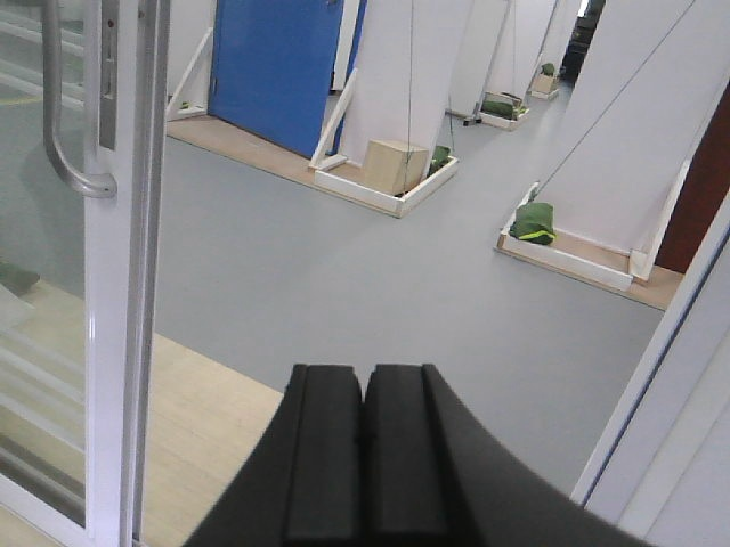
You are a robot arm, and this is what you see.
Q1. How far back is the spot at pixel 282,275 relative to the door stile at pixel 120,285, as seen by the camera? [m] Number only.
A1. 1.42

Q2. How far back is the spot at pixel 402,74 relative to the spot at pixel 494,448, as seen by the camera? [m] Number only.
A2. 3.16

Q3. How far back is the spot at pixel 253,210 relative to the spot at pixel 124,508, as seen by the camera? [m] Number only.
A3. 1.73

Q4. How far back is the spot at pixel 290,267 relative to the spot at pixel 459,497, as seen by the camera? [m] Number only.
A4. 2.18

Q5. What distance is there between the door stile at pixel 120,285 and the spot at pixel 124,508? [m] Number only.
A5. 0.44

